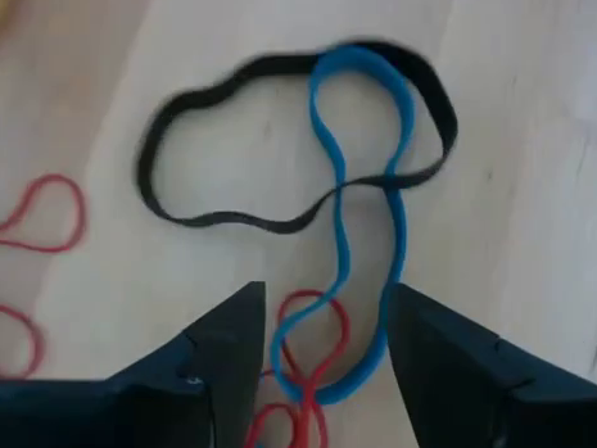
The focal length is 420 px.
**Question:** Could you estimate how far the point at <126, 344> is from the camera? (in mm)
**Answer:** Approximately 172 mm.

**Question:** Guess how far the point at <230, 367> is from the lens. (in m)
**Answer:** It's about 0.074 m away.

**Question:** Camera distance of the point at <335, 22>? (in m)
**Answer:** It's about 0.198 m away.

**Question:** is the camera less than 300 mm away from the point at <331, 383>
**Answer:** Yes.

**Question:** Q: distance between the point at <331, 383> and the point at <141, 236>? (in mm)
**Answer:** ~103 mm

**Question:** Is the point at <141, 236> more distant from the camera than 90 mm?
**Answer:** Yes.

